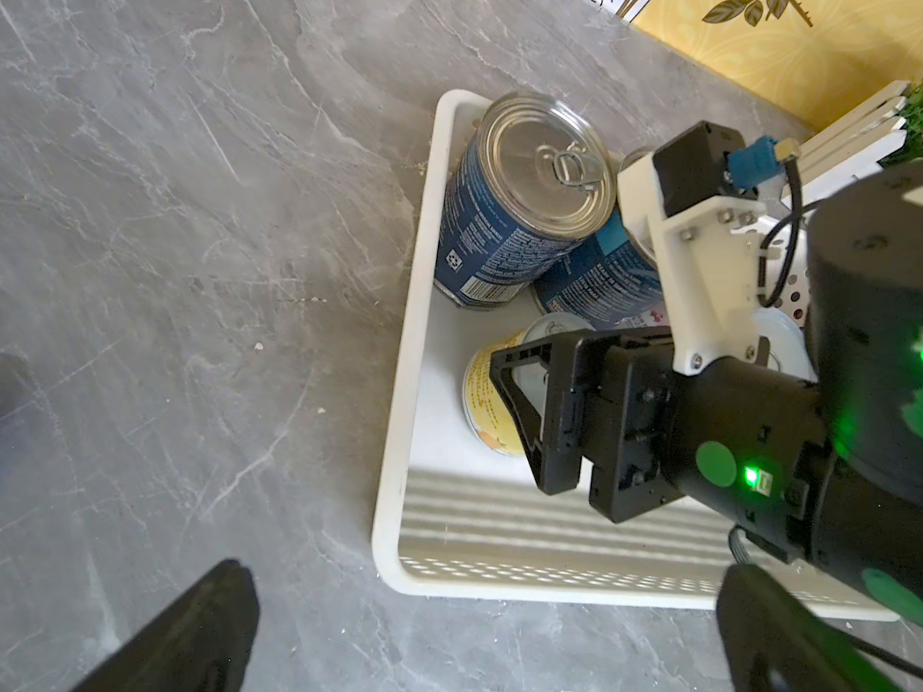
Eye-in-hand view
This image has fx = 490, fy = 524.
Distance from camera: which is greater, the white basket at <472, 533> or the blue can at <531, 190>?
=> Looking at the white basket at <472, 533> and the blue can at <531, 190>, the one further back is the white basket.
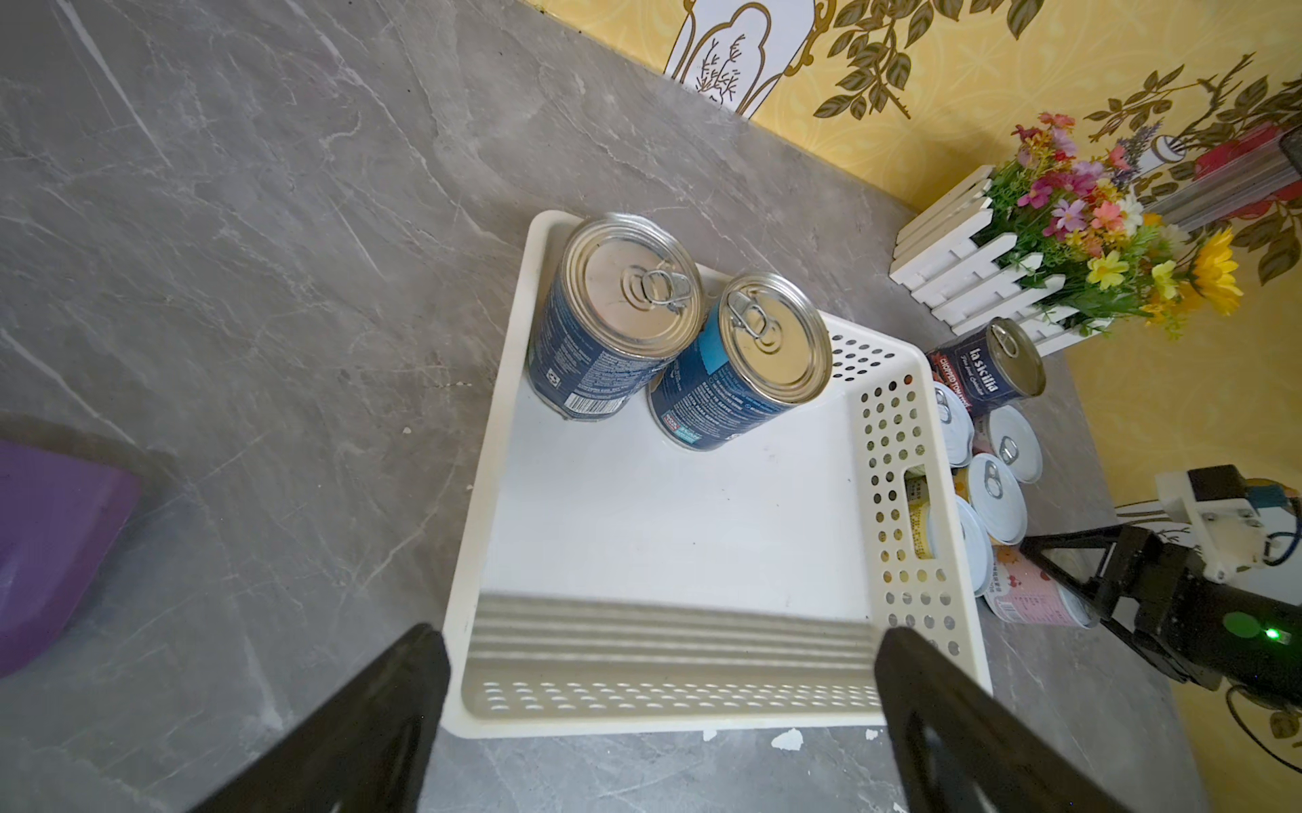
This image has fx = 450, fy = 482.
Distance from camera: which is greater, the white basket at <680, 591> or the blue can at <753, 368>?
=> Looking at the white basket at <680, 591> and the blue can at <753, 368>, the one further back is the white basket.
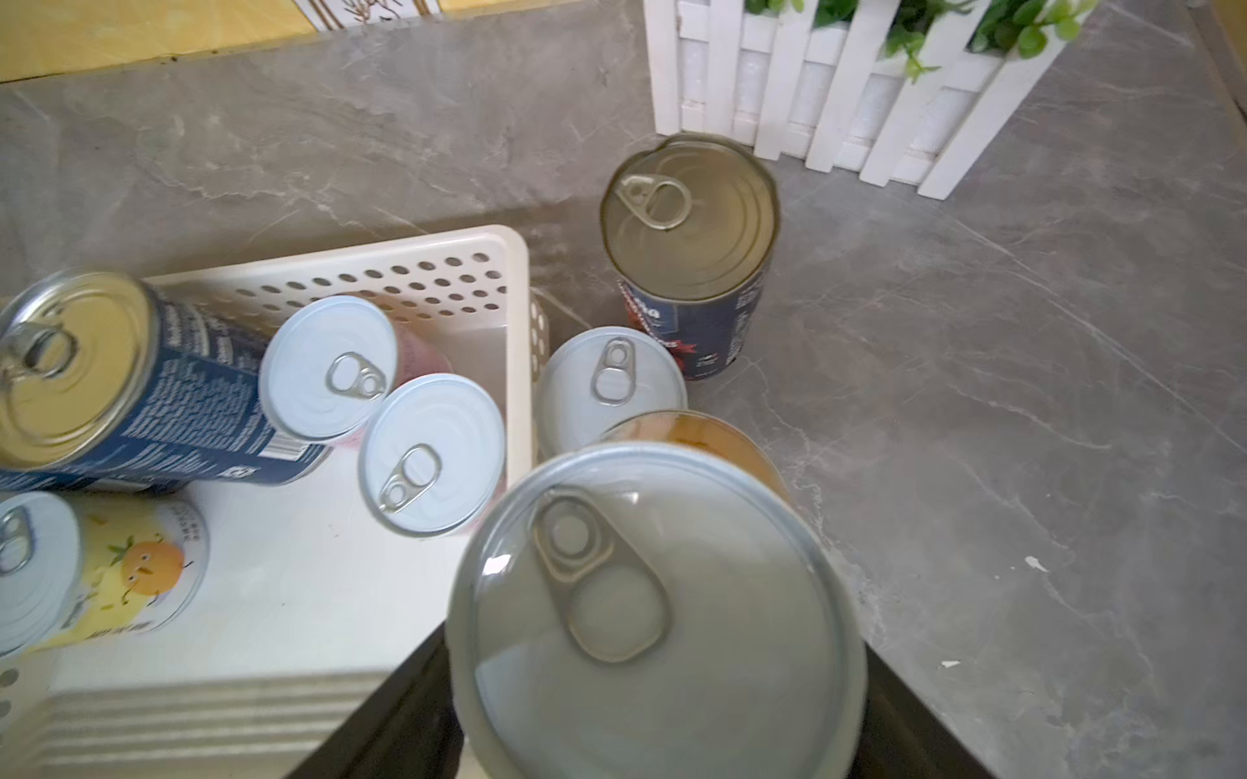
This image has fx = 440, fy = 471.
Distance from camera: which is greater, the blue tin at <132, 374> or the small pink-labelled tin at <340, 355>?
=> Looking at the blue tin at <132, 374> and the small pink-labelled tin at <340, 355>, the one further back is the small pink-labelled tin.
